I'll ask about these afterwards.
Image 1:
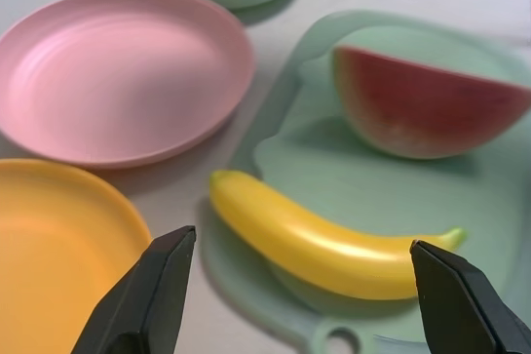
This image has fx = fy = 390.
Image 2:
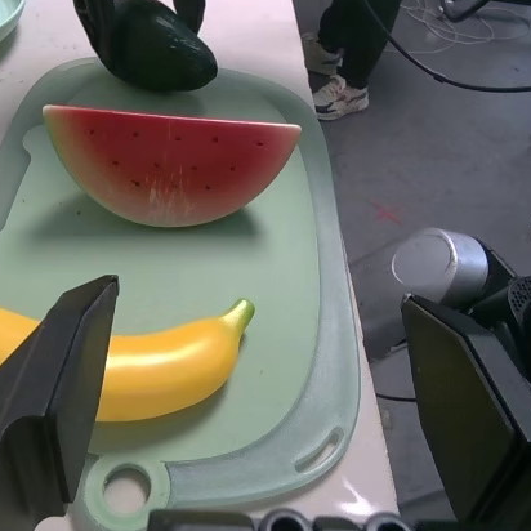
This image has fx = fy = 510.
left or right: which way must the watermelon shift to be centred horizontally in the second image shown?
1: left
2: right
2

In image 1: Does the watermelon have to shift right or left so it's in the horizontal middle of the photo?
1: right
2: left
2

